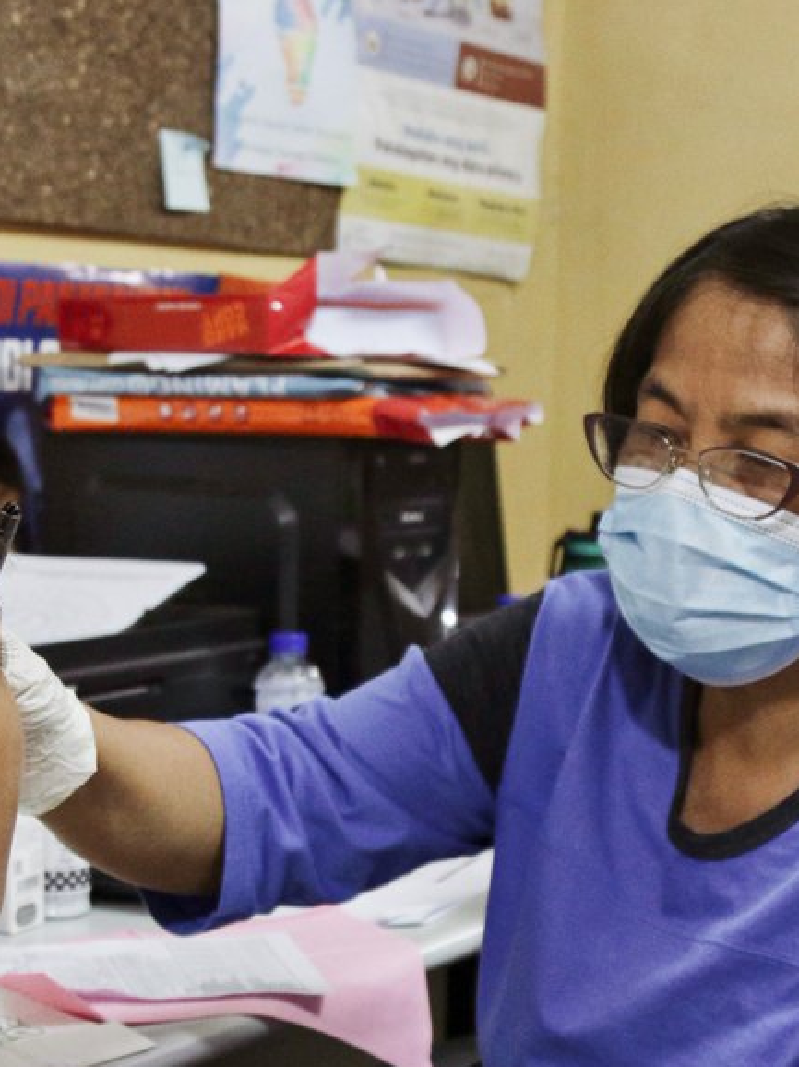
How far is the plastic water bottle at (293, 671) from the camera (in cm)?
204.6
